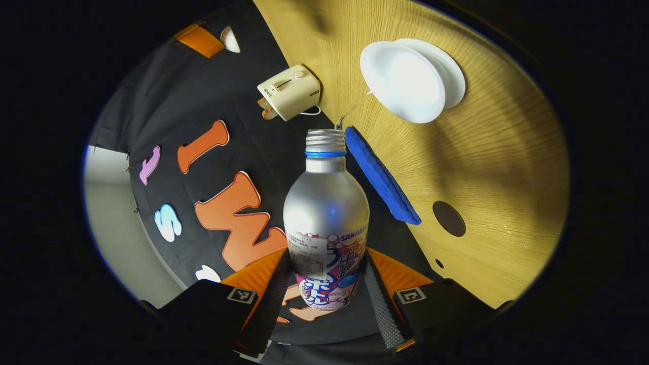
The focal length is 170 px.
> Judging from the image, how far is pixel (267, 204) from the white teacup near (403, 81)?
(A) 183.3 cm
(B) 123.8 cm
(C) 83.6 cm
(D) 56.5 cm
D
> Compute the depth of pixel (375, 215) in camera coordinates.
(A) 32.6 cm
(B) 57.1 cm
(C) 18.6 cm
B
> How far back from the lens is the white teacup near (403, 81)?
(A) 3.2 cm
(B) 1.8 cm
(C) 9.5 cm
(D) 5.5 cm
C
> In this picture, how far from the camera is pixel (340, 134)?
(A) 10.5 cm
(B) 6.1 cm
A
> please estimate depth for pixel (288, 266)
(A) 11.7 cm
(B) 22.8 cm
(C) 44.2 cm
A
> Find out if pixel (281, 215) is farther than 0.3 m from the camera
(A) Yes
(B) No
A
